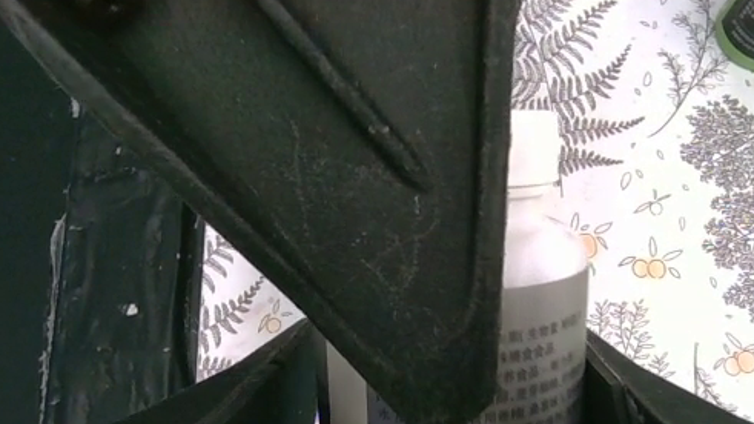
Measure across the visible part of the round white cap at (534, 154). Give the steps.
True span ≈ 1.2 cm
Edges: (534, 111), (534, 186)
Apparent span = 186 - 111 = 75 px
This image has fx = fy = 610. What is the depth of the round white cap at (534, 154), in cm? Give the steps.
Depth = focal length · true span / apparent span = 610 · 1.2 / 75 = 9.8 cm
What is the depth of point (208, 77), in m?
0.08
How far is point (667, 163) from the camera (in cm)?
31.2
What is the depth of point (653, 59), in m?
0.33
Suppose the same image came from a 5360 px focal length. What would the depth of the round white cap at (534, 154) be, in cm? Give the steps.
Depth = focal length · true span / apparent span = 5360 · 1.2 / 75 = 85.8 cm
